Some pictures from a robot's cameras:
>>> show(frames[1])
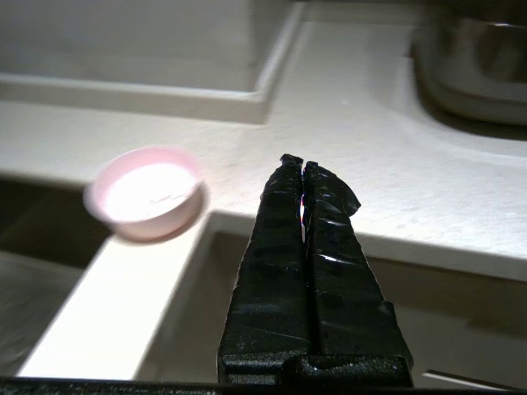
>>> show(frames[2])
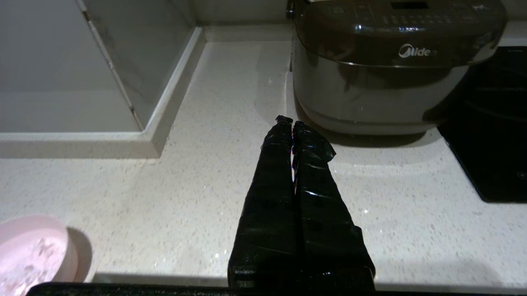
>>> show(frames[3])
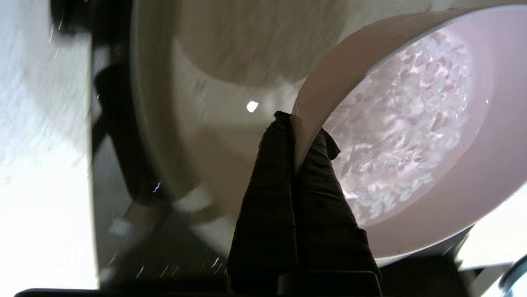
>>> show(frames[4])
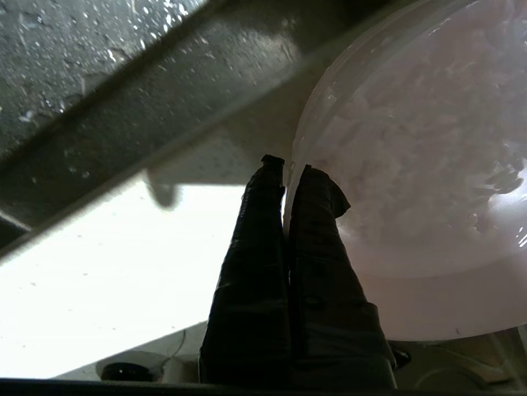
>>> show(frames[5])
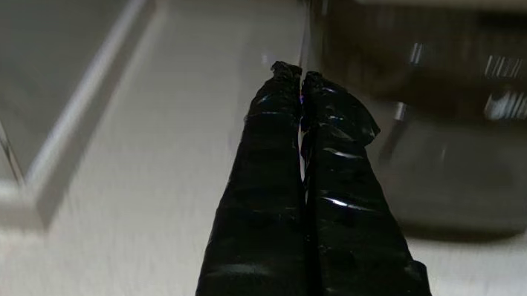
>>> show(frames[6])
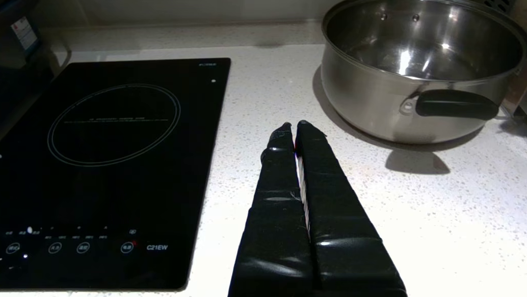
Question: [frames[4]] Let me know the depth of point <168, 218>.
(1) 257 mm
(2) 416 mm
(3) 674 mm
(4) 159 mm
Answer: 4

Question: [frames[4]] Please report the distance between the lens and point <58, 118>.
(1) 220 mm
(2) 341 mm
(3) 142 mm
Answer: 2

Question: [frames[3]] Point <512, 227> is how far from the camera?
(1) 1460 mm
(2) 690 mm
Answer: 2

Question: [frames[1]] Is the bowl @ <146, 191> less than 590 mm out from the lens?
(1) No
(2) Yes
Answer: 2

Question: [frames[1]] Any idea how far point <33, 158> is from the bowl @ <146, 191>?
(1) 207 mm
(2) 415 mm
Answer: 1

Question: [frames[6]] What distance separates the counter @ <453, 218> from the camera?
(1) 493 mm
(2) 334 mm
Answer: 2

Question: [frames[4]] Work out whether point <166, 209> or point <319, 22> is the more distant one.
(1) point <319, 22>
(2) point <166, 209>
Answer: 1

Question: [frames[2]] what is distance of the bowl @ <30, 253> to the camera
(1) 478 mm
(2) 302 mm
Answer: 2

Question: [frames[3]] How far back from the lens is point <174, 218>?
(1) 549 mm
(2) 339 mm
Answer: 2

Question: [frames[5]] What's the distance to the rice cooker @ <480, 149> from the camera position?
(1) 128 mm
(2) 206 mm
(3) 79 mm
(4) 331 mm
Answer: 4

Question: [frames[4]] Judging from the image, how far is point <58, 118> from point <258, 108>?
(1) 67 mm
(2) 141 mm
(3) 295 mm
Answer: 3

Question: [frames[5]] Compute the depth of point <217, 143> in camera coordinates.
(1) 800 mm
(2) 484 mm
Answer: 2

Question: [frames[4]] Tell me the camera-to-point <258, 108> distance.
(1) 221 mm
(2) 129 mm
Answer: 2

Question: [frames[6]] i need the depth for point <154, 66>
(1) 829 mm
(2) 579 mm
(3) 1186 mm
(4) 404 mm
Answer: 2

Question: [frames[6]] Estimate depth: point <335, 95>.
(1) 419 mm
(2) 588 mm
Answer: 1

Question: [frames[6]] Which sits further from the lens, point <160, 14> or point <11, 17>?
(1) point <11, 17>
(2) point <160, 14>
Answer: 2

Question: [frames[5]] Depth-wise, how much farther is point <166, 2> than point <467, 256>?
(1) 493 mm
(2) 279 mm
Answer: 2

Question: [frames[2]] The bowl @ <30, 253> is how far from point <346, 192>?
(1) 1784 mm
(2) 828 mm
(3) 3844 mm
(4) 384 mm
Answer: 4

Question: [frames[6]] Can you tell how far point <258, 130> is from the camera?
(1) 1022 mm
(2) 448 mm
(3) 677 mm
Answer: 2

